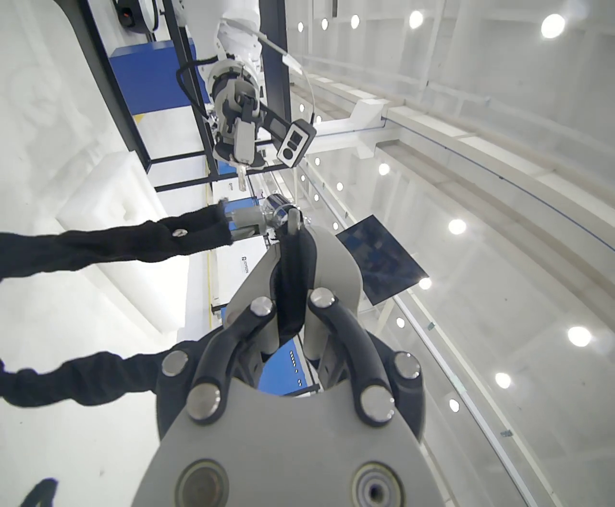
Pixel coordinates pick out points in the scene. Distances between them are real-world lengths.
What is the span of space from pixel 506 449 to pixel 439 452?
111.2 centimetres

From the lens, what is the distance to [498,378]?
3.124 meters

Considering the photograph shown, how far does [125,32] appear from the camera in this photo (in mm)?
1415

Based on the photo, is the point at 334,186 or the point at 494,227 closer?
the point at 494,227

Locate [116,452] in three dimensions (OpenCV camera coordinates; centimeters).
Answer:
(-23.2, 25.2, 25.8)

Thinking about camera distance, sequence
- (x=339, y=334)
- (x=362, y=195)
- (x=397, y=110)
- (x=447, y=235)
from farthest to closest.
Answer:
(x=362, y=195) > (x=397, y=110) > (x=447, y=235) > (x=339, y=334)

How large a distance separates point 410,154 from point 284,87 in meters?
4.378

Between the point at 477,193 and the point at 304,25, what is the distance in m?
5.234

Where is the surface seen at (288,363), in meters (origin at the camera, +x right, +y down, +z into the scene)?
(-0.195, 1.377, 2.725)

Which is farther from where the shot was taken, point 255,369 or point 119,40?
point 119,40

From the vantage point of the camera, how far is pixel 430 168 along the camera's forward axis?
164.94 inches

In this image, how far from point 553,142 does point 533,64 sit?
1.088m

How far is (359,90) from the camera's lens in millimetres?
4914

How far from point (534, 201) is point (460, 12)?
9.710ft

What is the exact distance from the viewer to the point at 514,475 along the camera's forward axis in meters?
2.528

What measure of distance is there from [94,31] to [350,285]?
114.9 centimetres

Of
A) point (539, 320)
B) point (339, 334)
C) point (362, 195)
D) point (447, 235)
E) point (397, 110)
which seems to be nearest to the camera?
point (339, 334)

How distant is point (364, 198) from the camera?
516.7 cm

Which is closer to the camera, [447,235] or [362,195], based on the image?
[447,235]

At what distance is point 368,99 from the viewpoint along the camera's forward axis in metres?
4.518

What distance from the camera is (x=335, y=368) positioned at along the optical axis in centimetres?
7.6

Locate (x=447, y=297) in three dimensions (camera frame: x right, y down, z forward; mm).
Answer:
(2377, 831, 3792)

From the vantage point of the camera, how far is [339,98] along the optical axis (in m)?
5.175
